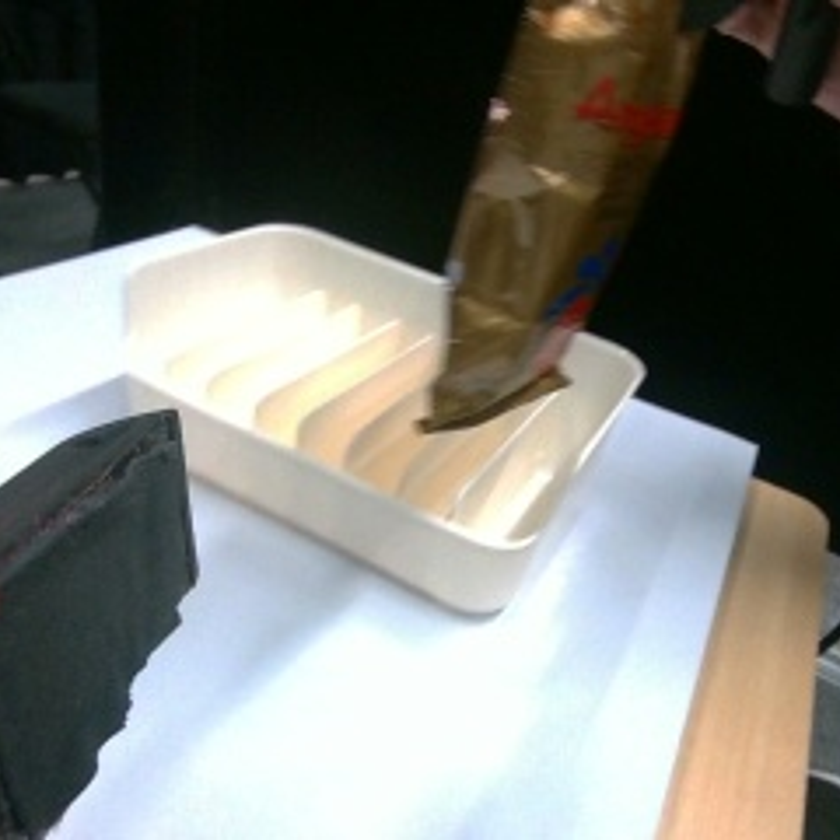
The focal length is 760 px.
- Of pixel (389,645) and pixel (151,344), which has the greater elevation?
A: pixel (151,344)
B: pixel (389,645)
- A
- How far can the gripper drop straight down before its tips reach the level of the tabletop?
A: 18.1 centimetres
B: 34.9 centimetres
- A
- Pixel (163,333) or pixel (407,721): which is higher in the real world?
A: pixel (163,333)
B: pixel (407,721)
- A
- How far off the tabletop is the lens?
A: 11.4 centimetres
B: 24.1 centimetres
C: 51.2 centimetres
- B
